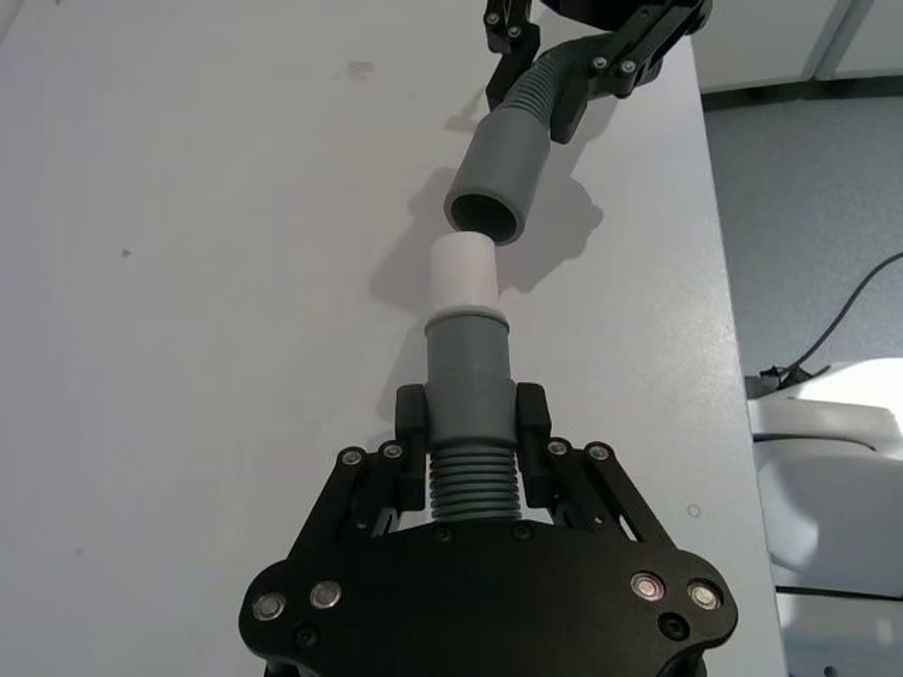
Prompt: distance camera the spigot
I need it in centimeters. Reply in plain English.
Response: The distance between the lens and the spigot is 16.0 cm.

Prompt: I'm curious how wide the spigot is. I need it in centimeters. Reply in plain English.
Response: To grasp the spigot, the gripper must open about 1.9 cm.

